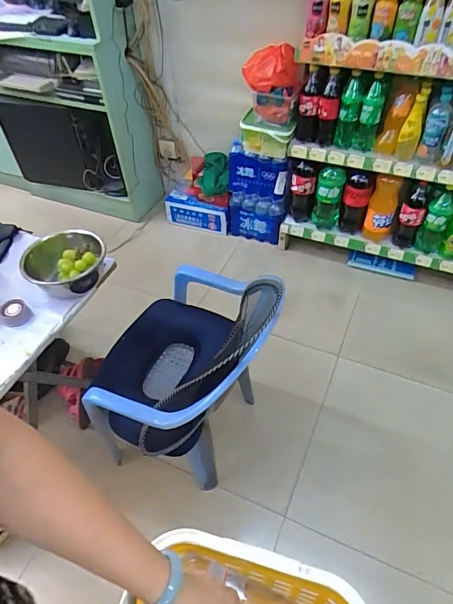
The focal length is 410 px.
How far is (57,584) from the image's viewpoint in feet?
4.434

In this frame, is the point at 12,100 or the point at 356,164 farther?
the point at 12,100

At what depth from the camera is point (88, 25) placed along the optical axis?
146.4 cm

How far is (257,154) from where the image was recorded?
1.613 metres

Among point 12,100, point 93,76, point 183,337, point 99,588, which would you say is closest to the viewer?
point 183,337

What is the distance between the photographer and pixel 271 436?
1.325m

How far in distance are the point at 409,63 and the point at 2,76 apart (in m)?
1.559

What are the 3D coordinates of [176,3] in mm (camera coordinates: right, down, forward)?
(-176, -1041, 1454)

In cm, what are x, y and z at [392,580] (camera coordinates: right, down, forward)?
(43.5, 73.0, 105.6)

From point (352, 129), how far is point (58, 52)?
3.651 ft

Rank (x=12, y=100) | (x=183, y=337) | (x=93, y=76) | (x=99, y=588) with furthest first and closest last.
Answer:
1. (x=12, y=100)
2. (x=93, y=76)
3. (x=99, y=588)
4. (x=183, y=337)

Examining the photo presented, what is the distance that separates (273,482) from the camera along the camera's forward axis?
1.228m

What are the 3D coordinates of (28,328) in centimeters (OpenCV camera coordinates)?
(-45.3, 6.0, 93.7)

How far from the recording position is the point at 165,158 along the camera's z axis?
6.550 ft

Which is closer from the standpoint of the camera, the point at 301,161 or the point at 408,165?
the point at 408,165

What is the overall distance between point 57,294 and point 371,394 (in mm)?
1058

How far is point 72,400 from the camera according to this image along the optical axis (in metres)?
1.316

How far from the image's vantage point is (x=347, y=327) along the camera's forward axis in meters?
1.727

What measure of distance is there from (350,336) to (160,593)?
1447 mm

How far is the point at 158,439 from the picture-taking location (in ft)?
3.054

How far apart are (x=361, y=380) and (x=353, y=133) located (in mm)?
865

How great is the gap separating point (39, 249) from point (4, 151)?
140.3cm

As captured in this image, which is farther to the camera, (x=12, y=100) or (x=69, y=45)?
(x=12, y=100)
